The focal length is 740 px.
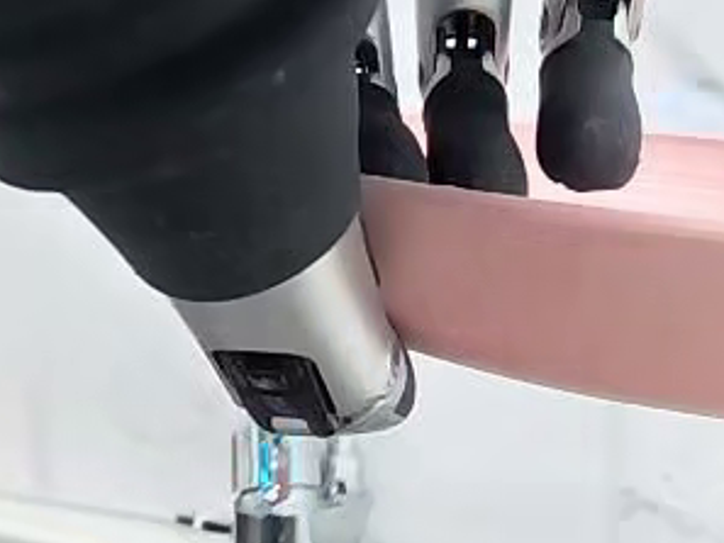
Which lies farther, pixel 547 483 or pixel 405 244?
pixel 547 483

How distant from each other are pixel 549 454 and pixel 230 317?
13.59 inches

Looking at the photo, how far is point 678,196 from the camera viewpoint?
24.3 centimetres

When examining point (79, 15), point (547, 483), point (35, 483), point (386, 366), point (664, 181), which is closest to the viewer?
point (79, 15)

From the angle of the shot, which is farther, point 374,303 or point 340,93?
point 374,303

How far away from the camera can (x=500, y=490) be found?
41.1 centimetres

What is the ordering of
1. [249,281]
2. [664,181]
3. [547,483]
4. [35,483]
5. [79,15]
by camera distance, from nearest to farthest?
[79,15], [249,281], [664,181], [547,483], [35,483]

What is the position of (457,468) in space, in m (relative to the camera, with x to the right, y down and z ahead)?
(0.055, 0.116, 0.428)

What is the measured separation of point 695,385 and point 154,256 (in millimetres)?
72

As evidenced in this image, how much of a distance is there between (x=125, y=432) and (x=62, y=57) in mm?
556

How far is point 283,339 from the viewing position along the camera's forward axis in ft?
0.330

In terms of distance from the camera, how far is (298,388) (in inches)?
4.57

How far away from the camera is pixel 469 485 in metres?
0.421

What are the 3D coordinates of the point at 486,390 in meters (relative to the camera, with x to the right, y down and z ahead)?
(0.073, 0.071, 0.434)

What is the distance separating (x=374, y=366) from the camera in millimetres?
109

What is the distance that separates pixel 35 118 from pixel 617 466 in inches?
14.88

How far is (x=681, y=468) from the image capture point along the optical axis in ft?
1.215

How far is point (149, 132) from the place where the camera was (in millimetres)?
64

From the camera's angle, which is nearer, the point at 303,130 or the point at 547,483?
the point at 303,130

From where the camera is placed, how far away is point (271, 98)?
6.5cm

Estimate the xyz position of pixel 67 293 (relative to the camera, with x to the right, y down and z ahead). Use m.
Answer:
(-0.256, 0.020, 0.627)

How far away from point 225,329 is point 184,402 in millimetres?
471
